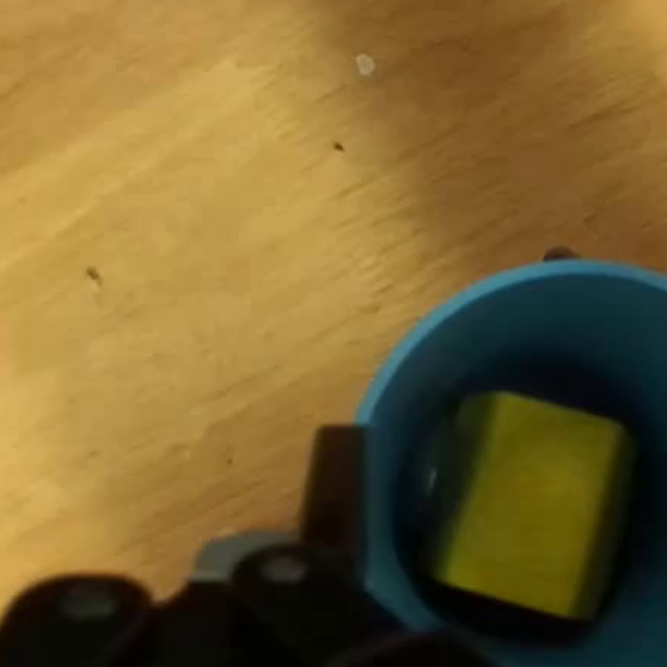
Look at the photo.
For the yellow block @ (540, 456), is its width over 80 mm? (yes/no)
no
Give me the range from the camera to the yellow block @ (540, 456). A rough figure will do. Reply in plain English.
The distance between the camera and the yellow block @ (540, 456) comes out to 237 mm.
